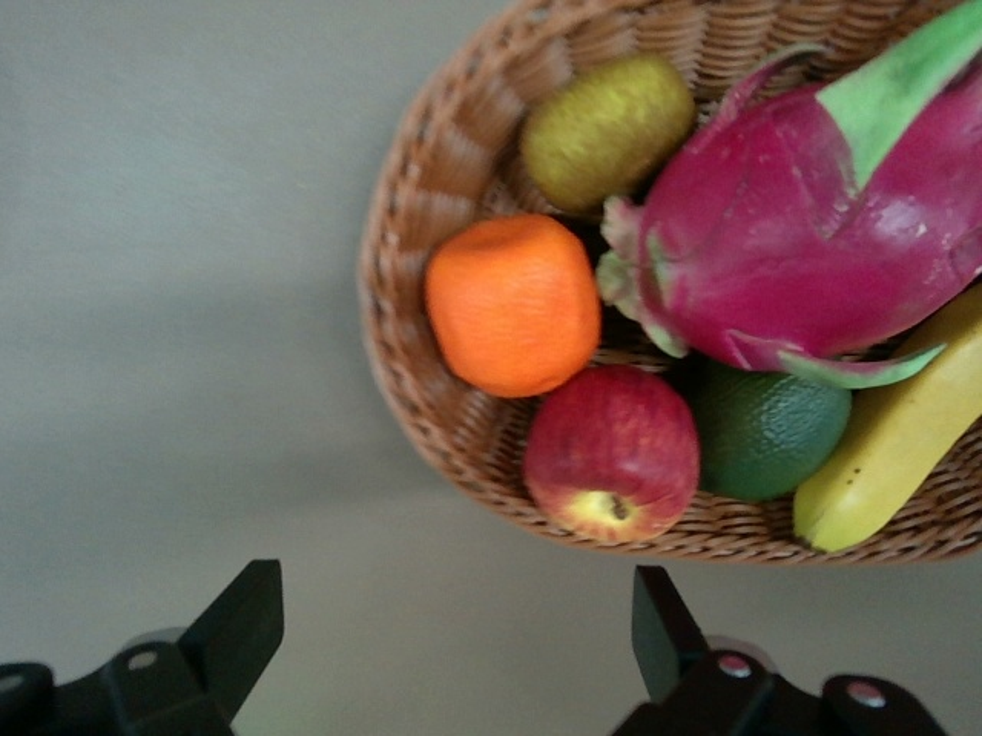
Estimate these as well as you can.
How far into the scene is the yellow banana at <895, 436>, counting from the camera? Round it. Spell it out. Twenty-five centimetres
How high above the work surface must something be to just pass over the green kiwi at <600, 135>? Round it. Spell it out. Seven centimetres
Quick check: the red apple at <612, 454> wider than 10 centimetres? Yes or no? No
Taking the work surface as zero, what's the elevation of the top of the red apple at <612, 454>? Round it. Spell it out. Ten centimetres
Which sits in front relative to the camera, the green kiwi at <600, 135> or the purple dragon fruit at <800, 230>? The purple dragon fruit
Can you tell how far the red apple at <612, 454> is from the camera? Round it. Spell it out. Twenty-two centimetres
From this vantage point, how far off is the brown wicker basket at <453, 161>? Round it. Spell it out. Twenty-four centimetres
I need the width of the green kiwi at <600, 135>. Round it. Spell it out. Five centimetres
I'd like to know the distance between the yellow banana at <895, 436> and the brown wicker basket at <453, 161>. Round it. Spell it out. Twenty-two centimetres
